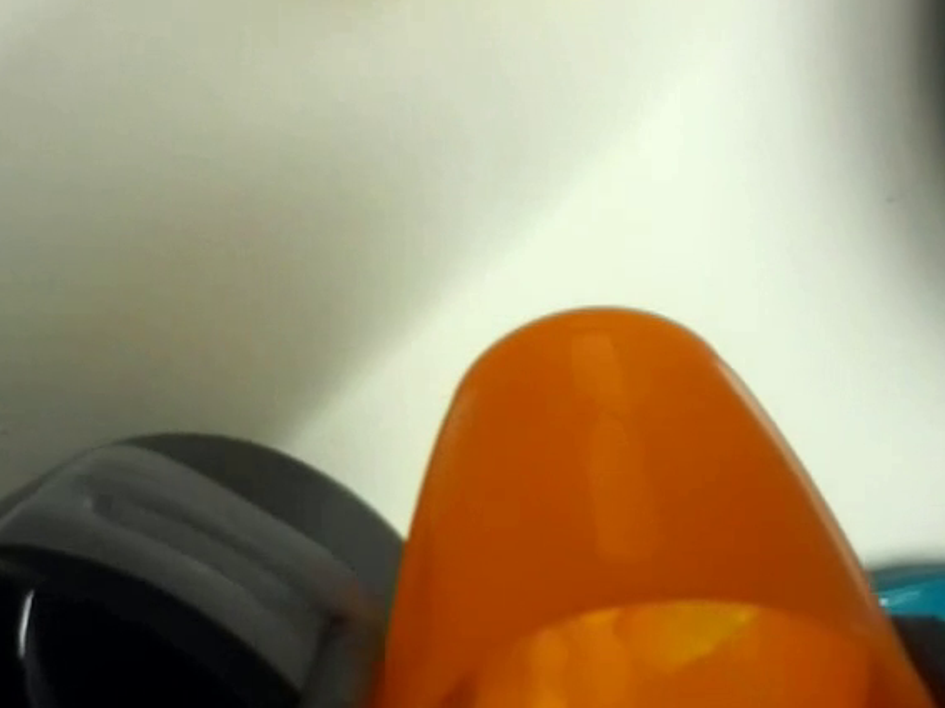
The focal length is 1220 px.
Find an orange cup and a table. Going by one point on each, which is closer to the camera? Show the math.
Orange cup: pixel (619, 483), depth ≈ 15.2 cm
Table: pixel (735, 205), depth ≈ 27.6 cm
Depths: 15.2 < 27.6
Closer to the camera: orange cup
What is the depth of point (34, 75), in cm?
21.8
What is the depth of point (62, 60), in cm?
21.9
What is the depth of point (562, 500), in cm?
15.1
